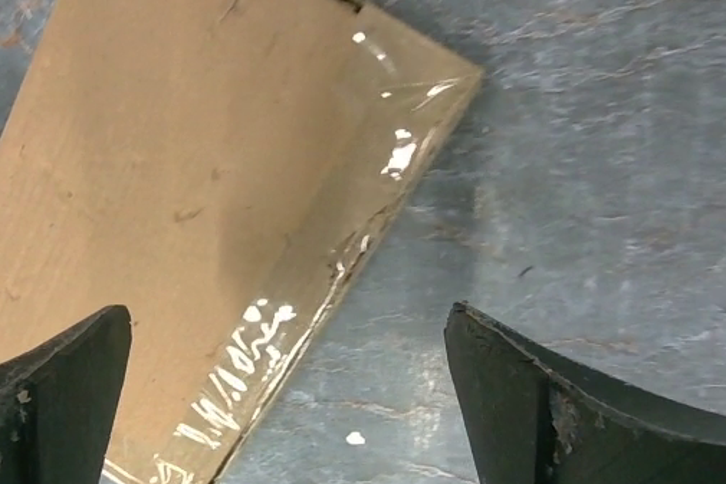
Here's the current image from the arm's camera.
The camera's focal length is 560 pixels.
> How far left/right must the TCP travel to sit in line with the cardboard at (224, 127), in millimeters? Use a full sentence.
Seen from the wrist camera, the cardboard at (224, 127) is offset from the fingertips by 19 millimeters to the left.
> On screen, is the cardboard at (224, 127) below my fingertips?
No.
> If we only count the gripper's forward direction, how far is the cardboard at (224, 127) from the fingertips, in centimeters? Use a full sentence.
Along the gripper's pointing direction, the cardboard at (224, 127) lies ahead of the fingertips by 6.6 centimeters.
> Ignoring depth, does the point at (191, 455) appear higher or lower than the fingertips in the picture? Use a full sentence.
In the picture, the point at (191, 455) appears lower than the fingertips.
